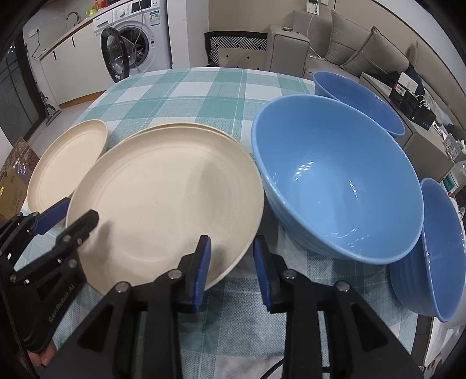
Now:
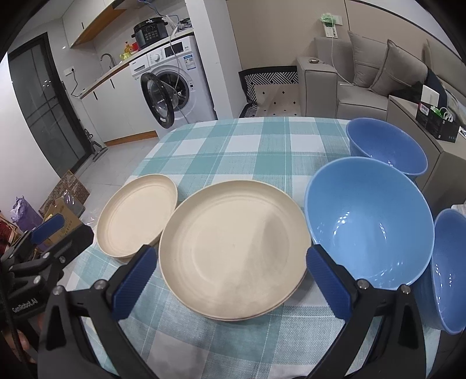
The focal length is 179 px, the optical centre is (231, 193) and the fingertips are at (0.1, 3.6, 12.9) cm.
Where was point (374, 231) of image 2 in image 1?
[344, 187]
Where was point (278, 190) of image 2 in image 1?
[223, 133]
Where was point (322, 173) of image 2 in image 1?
[274, 106]
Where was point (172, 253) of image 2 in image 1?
[85, 210]
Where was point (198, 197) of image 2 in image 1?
[130, 143]
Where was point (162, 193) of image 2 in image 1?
[97, 140]
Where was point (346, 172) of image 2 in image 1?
[305, 111]
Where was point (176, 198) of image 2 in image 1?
[103, 144]
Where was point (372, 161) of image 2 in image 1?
[339, 104]
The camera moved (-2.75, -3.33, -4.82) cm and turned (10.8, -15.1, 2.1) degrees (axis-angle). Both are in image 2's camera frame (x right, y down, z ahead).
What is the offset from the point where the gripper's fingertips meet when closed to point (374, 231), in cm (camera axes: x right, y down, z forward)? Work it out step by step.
Same point in image 1: (344, 187)
Lens distortion: too large to triangulate
Depth ≈ 18.4 cm
Right of the camera ≈ 19.8 cm
Down from the camera ≈ 5.2 cm
Offset = (right, down, depth) − fingertips = (19.8, 5.2, 18.4) − (0.1, 3.6, 12.9) = (19.7, 1.6, 5.5) cm
Between the fingers? no
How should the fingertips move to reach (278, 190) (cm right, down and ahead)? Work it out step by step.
Same point in image 1: (223, 133)
Lens distortion: too large to triangulate
Depth ≈ 25.1 cm
Right of the camera ≈ 6.8 cm
Down from the camera ≈ -0.4 cm
Offset = (right, down, depth) − fingertips = (6.8, -0.4, 25.1) − (0.1, 3.6, 12.9) = (6.7, -4.0, 12.2) cm
Between the fingers? no
